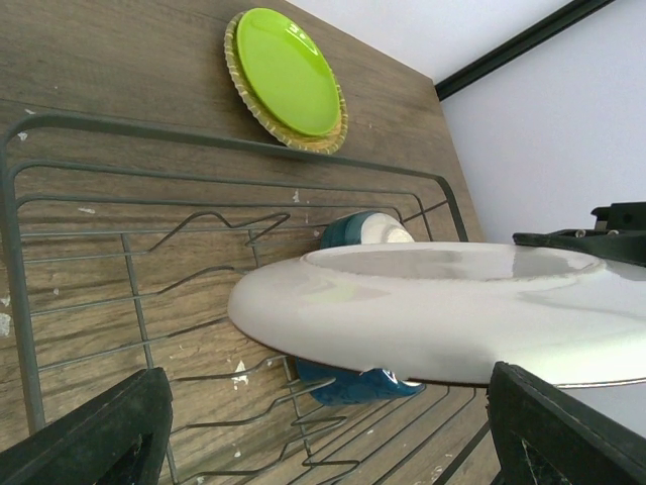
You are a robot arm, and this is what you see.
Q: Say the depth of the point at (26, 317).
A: 0.230 meters
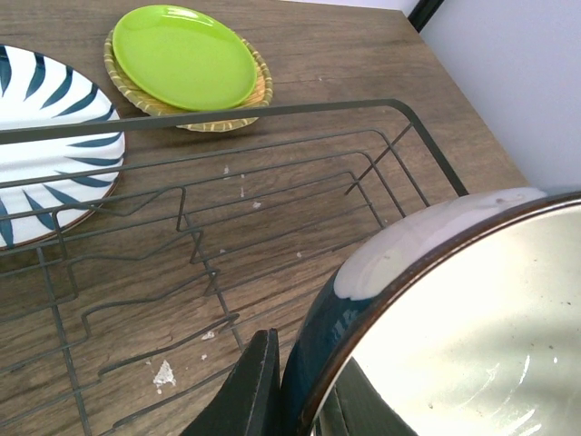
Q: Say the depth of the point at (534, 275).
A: 0.103 meters
